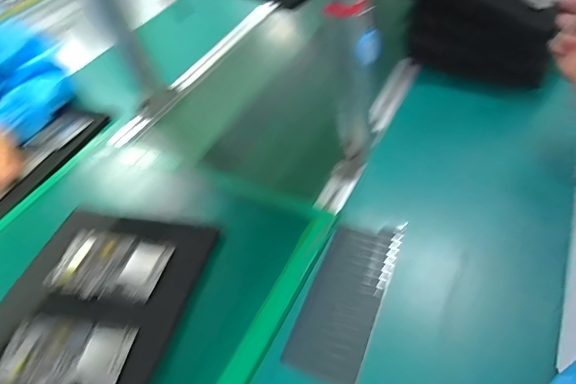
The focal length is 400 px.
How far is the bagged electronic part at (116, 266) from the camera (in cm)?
54.2
